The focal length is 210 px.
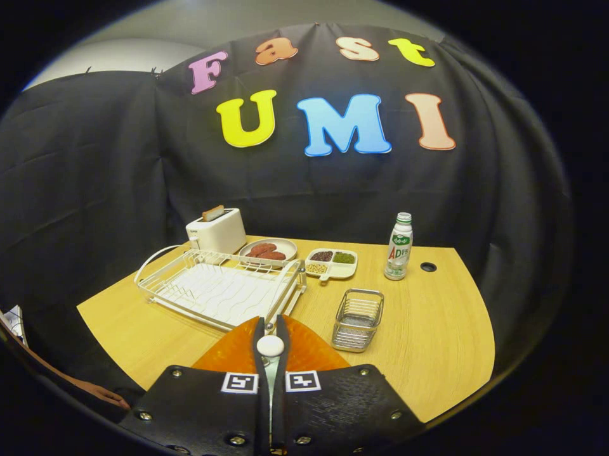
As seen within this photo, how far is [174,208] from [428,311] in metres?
1.204

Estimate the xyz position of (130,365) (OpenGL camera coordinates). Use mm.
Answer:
(-322, -309, -200)

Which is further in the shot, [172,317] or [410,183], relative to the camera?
[410,183]

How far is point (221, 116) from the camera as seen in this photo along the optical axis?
779mm

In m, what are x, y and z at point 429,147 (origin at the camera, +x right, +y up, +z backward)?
(0.505, 0.364, -0.652)

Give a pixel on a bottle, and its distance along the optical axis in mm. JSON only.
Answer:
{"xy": [398, 246], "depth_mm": 482}

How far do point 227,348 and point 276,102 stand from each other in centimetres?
93.2

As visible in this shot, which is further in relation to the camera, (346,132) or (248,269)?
(346,132)

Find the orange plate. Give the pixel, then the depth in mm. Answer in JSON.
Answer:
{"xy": [235, 351], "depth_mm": 84}

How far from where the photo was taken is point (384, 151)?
2.333ft

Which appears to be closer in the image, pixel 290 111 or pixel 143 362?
pixel 143 362

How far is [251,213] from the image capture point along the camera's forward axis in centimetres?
93.2

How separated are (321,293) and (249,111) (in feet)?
2.824

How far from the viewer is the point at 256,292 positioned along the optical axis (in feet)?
1.582

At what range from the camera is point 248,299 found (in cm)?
45.6

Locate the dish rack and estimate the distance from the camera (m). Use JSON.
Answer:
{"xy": [216, 287], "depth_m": 0.499}

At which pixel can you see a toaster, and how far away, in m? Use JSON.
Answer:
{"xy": [216, 232], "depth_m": 0.626}

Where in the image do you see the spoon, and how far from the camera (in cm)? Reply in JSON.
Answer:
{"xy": [269, 347], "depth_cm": 9.2}

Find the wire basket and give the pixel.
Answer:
(358, 320)

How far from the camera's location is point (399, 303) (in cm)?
42.5

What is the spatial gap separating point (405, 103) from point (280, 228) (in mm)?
842

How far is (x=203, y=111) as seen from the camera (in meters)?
0.779

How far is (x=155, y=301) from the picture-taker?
427 millimetres
